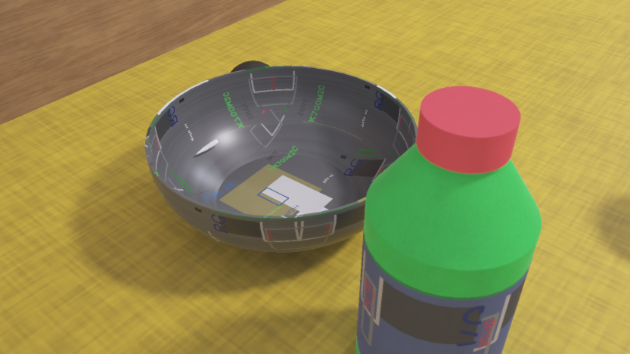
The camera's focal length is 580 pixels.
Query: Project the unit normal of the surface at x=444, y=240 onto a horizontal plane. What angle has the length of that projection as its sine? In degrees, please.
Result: about 56°
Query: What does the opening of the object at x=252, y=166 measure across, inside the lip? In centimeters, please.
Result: about 14.0 cm
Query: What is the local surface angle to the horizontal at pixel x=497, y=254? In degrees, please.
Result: about 56°
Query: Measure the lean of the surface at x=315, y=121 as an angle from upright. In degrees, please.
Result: about 42°
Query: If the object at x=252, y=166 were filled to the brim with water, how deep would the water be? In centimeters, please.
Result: about 4.6 cm
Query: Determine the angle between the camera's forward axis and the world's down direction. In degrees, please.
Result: about 52°
